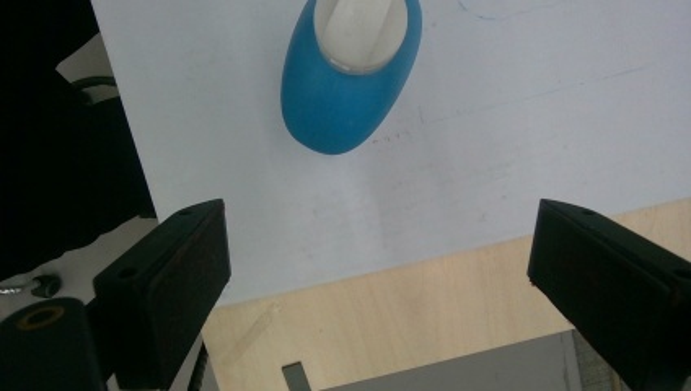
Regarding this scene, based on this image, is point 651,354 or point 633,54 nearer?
point 651,354

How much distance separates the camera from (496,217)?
32.5 centimetres

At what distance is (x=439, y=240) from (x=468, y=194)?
0.049 metres

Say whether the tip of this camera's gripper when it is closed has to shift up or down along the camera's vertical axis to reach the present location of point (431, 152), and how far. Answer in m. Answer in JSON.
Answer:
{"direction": "up", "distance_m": 0.045}

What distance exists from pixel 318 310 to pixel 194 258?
272mm

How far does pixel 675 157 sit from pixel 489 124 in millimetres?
175

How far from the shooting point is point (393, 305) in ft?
1.095

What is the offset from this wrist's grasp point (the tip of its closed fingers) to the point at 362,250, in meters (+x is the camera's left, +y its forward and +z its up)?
(-0.007, 0.214, -0.044)

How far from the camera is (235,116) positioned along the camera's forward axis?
310 millimetres

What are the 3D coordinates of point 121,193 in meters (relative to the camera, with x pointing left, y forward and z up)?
(0.305, 0.480, 0.002)

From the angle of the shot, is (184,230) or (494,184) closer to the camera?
(184,230)

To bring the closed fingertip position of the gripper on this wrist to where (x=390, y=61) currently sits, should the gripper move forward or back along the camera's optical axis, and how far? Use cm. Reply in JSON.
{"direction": "forward", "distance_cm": 2.4}

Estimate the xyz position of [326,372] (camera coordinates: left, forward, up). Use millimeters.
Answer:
(18, 340, -171)

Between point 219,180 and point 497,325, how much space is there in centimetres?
29.5

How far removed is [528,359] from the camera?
0.979 m

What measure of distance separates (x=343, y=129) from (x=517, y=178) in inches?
9.03

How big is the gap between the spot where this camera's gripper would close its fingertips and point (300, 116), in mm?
65

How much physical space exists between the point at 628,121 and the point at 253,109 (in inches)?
13.22

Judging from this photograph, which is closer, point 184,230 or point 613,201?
point 184,230

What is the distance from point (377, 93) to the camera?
147mm

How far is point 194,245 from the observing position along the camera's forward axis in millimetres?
77

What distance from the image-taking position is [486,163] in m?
0.319

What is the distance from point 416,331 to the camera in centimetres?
33.8

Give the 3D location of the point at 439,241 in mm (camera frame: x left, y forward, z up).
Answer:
(-87, 327, -43)

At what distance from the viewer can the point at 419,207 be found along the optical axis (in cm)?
32.3
